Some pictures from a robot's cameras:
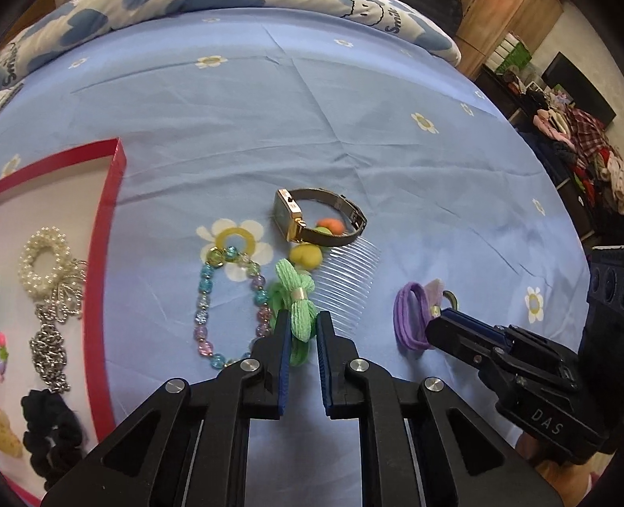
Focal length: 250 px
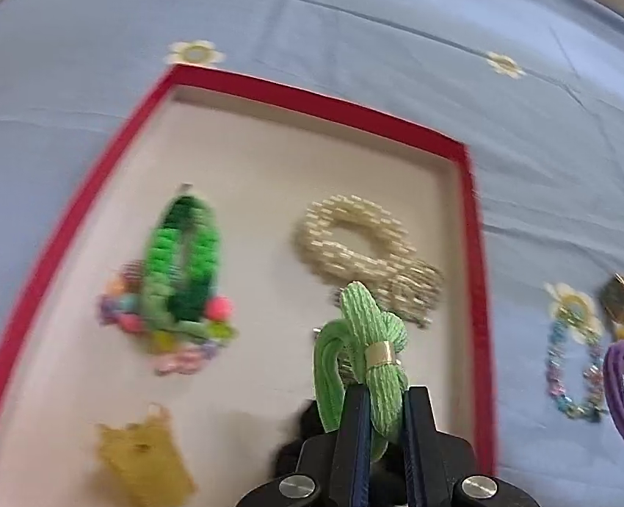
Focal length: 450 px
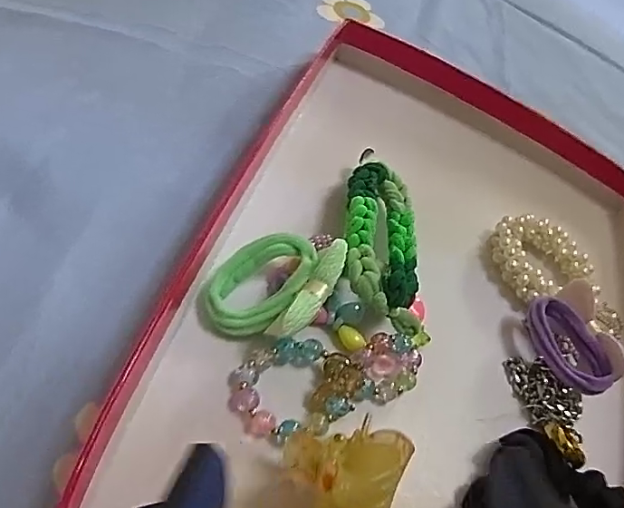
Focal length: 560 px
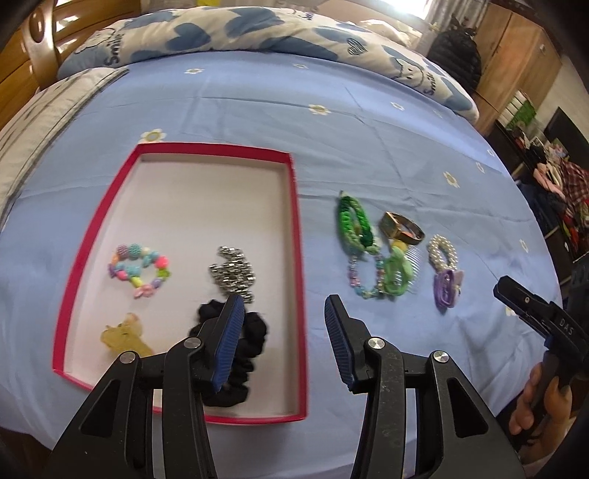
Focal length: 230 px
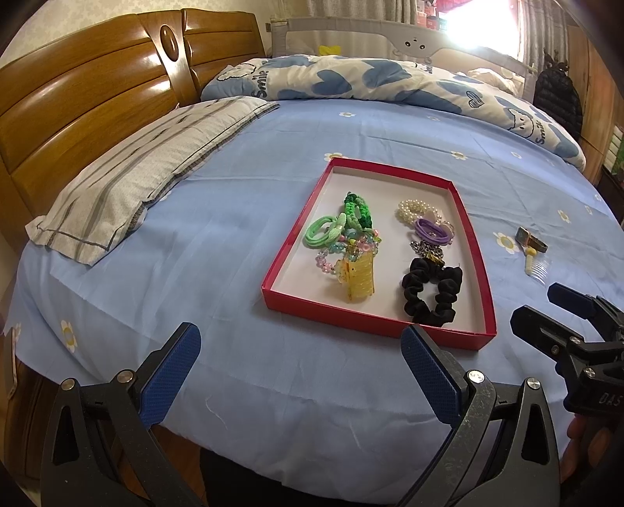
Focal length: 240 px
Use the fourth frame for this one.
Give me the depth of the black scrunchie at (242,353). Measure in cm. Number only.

14.8

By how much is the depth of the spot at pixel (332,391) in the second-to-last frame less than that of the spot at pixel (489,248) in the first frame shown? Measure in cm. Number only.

6.7

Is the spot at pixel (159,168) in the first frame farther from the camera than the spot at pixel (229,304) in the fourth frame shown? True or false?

True

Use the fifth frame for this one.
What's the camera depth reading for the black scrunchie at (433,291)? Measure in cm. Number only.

21.6

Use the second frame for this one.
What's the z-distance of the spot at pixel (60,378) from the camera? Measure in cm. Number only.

17.5

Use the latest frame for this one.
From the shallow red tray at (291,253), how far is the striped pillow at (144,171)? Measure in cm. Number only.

33.1

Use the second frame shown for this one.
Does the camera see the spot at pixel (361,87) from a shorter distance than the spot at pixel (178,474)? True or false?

False

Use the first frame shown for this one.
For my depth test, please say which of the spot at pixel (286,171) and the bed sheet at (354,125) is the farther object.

bed sheet at (354,125)

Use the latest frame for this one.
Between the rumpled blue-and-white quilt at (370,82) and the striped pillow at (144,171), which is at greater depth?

rumpled blue-and-white quilt

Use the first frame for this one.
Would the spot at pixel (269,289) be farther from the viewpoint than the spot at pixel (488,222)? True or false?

False

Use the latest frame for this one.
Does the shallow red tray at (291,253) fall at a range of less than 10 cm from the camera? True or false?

False

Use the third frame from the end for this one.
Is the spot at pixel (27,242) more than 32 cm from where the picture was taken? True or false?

False

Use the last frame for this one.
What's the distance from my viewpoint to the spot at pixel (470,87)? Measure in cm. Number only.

63.4

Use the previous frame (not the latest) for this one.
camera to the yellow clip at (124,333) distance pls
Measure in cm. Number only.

12.7

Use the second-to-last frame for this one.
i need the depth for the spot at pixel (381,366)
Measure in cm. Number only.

6.3

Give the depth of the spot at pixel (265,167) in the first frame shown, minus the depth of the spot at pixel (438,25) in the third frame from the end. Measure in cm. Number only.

-18.5

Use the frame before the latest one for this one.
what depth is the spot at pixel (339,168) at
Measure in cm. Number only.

31.6

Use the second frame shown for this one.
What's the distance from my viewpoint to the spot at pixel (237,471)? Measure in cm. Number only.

17.1

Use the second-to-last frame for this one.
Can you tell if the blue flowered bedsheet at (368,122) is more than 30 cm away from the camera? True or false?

True

